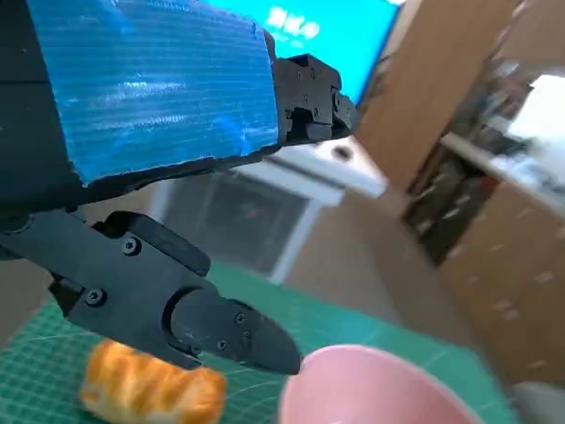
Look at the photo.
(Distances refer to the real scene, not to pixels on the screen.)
Between pixel column 458, row 88 and pixel column 394, row 270, the distance is 171 centimeters.
The direct distance between pixel column 315, row 276 and pixel column 215, row 280 works out to 142 centimeters.
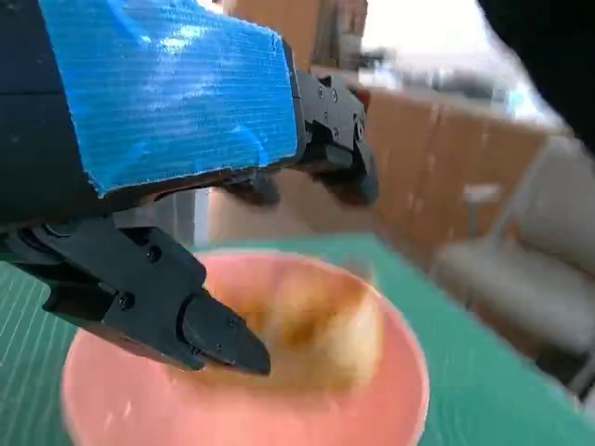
Between pixel column 91, row 361 and pixel column 437, row 215, the distance is 193 centimeters.
The direct distance between pixel column 97, row 128 and pixel column 438, row 104 works out to 208 centimeters.
